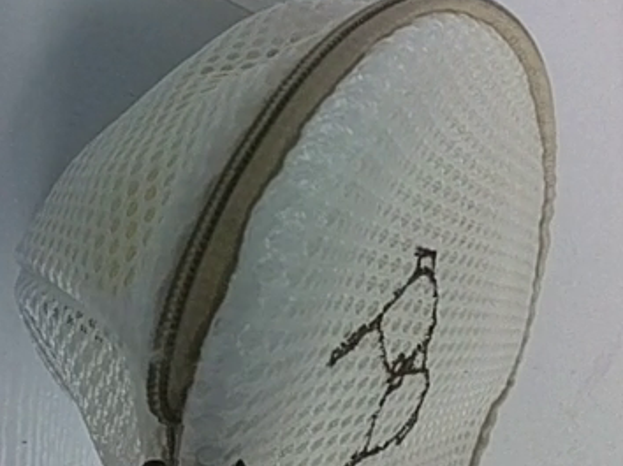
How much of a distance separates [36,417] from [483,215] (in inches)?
7.49

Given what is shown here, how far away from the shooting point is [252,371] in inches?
3.43

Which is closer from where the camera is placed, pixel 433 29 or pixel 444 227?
pixel 433 29

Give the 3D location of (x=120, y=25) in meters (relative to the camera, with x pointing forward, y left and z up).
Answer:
(0.244, 0.083, 0.092)

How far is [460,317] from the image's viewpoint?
150mm

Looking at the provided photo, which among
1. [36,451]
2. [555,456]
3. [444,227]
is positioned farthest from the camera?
[555,456]

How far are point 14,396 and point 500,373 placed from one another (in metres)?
0.186

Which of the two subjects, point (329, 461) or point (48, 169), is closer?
point (329, 461)

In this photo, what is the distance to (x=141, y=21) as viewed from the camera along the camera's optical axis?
0.248 meters

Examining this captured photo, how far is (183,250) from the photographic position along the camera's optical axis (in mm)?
77

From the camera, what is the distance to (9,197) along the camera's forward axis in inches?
8.79

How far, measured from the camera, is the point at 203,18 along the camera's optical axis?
25.9cm

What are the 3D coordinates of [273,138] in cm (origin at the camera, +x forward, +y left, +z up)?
(8.0, 0.5, 1.3)

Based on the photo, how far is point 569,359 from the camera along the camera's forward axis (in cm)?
33.2

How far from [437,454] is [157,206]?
12.2cm

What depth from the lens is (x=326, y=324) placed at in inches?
3.93

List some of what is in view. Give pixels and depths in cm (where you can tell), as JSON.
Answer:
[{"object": "thin black bra drawing", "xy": [391, 364], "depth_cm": 12.5}, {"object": "beige band", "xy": [231, 222]}]

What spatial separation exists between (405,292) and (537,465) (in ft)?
0.856
